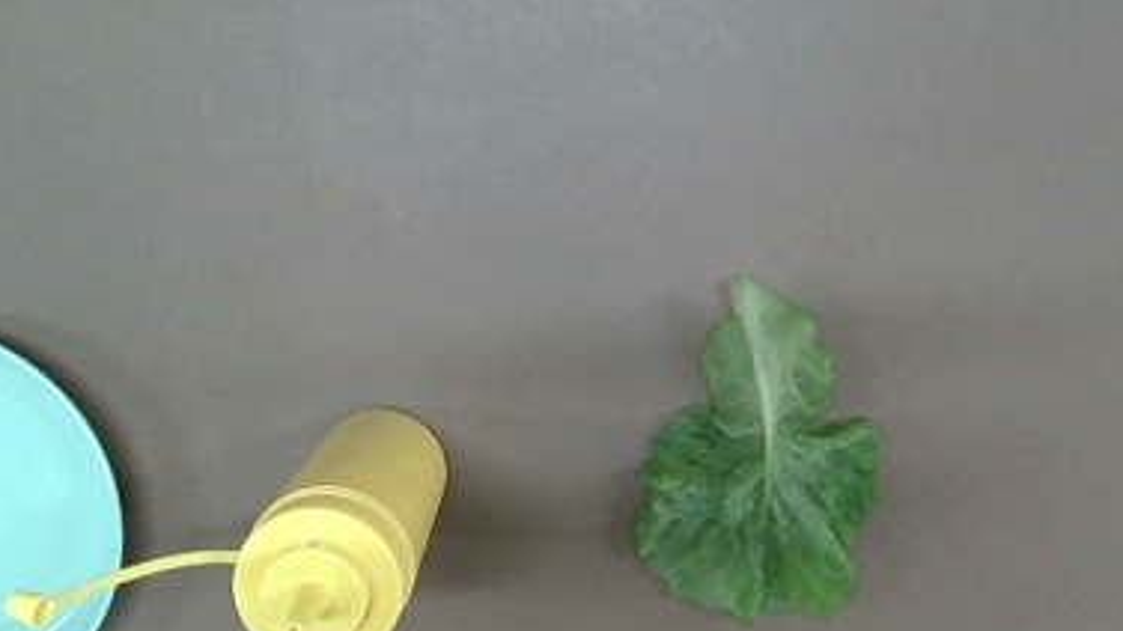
**Question:** If the wrist turned the camera toward the green lettuce leaf, would it be turning right or left?
**Answer:** Right

**Question:** If this picture were projected onto a translucent screen, which side would the green lettuce leaf be on for someone watching from behind it: right or left?
**Answer:** Left

